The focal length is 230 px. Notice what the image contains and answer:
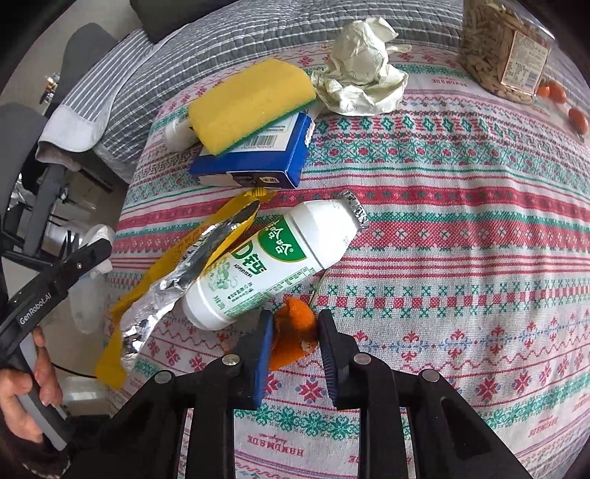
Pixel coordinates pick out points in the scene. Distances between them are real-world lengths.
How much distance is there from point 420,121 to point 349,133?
0.063m

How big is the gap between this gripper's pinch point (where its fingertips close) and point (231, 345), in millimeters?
52

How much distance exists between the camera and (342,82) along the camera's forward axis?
0.433 ft

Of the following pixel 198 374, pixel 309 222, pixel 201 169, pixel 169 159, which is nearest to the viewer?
pixel 198 374

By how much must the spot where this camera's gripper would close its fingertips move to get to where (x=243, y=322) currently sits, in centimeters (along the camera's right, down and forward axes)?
(-3.6, 0.6, 1.5)

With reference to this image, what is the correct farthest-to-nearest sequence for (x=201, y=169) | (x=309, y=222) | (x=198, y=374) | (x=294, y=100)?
(x=201, y=169) > (x=294, y=100) > (x=309, y=222) > (x=198, y=374)

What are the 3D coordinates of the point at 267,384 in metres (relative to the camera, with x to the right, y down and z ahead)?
(-0.019, 0.081, 0.130)

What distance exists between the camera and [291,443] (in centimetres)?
11.3

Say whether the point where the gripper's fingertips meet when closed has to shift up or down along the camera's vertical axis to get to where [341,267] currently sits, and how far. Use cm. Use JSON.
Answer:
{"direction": "up", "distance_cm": 3.1}

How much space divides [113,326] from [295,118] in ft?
0.905

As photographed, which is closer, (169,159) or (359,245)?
(359,245)

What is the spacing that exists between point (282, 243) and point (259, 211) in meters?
0.062

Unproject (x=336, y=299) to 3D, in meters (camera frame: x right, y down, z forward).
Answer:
(0.023, 0.024, 0.131)

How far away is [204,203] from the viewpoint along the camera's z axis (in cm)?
17.9

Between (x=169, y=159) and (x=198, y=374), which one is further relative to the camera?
(x=169, y=159)

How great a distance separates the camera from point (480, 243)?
0.109 meters

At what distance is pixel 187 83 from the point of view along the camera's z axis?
10.14 inches

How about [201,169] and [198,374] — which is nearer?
[198,374]

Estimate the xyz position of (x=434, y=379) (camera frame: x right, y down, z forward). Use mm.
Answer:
(49, 43, 62)

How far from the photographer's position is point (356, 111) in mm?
140

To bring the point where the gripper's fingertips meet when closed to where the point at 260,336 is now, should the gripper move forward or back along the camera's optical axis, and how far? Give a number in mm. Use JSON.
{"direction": "back", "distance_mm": 34}

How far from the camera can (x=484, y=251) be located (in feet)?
0.348

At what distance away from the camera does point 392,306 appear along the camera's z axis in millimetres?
120

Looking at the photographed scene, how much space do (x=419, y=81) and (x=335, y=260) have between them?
0.669 ft

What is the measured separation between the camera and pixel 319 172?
0.506 ft

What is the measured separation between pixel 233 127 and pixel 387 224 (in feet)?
0.387

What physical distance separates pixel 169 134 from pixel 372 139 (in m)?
0.190
